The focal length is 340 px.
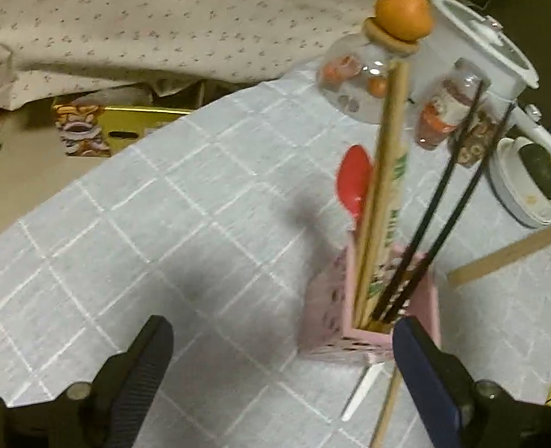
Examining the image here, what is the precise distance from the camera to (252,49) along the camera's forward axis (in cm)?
58.1

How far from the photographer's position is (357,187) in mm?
207

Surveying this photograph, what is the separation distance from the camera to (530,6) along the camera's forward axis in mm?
551

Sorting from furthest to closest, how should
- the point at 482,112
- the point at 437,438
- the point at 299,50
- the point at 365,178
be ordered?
the point at 299,50 → the point at 482,112 → the point at 365,178 → the point at 437,438

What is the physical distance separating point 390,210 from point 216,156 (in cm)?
21.0

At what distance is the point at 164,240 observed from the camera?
29.6cm

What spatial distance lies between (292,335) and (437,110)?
0.363 m

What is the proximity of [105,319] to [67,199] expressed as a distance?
4.95 inches

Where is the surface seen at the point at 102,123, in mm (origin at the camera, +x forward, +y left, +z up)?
(531, 307, 180)

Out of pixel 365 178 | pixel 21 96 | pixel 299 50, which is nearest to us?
pixel 365 178

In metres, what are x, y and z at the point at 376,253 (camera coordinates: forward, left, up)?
(0.226, -0.069, -0.020)

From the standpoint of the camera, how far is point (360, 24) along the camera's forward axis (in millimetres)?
603

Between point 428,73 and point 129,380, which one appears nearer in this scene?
point 129,380

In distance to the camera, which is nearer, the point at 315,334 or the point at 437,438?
the point at 437,438

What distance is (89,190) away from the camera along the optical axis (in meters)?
0.297

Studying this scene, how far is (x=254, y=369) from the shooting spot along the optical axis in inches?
10.32

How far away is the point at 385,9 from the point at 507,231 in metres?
0.377

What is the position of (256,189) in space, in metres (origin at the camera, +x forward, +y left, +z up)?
(0.351, 0.020, 0.036)

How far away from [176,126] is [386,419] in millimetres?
374

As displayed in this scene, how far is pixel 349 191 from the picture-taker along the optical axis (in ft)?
0.685

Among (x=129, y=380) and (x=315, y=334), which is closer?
(x=129, y=380)

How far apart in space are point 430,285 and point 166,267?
21.6cm

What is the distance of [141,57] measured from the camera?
1.651 feet
